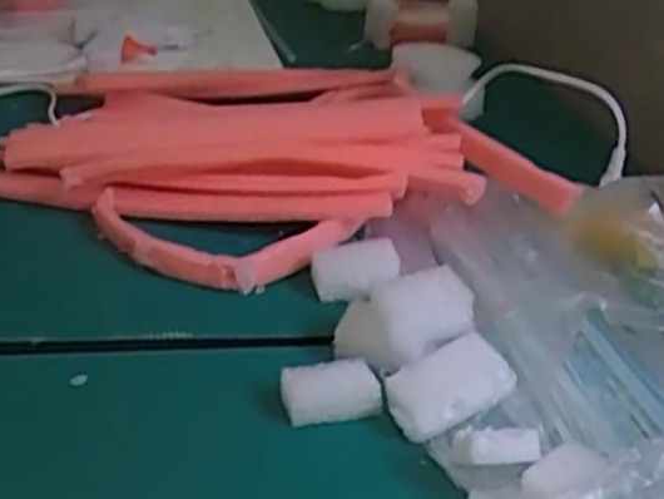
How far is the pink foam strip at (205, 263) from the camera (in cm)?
58.9
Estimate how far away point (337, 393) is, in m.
0.46
